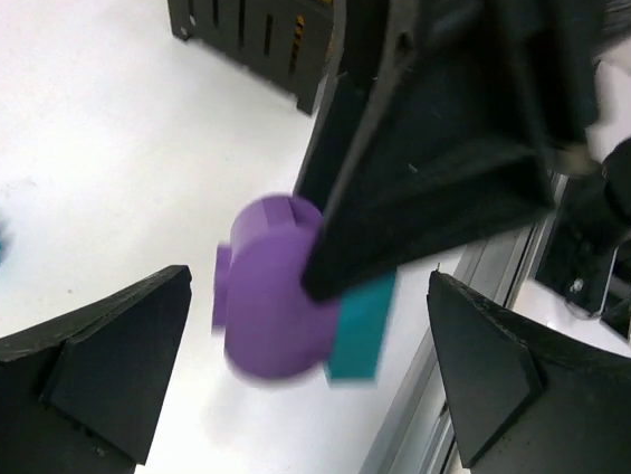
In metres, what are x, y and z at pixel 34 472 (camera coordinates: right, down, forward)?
(-0.048, 0.040, 0.076)

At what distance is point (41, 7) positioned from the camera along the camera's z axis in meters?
0.483

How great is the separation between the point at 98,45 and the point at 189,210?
0.744 feet

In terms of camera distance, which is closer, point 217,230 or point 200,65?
point 217,230

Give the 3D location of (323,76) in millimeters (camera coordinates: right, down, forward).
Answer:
(8, -163, 443)

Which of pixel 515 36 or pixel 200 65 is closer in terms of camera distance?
pixel 515 36

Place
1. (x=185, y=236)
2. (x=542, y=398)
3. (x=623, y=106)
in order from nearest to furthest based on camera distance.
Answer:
(x=542, y=398) → (x=185, y=236) → (x=623, y=106)

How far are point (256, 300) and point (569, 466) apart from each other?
107mm

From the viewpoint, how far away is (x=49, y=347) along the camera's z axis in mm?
81

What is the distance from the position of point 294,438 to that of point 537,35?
12.95 inches

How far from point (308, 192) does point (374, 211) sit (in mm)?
44

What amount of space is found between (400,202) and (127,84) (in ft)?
1.385

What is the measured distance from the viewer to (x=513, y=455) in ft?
0.268

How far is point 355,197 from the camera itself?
13.4cm

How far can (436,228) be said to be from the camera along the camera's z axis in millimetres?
141

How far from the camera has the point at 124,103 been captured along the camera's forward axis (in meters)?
0.451

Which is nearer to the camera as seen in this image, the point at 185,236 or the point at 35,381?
the point at 35,381

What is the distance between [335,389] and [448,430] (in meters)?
0.106

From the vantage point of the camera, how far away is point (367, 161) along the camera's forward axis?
5.09 inches

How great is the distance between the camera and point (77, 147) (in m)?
0.421

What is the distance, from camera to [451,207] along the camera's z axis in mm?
138

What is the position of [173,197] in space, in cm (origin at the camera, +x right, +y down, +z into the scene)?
(-13.4, -3.8, 41.8)

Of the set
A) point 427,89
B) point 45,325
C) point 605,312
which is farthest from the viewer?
point 605,312
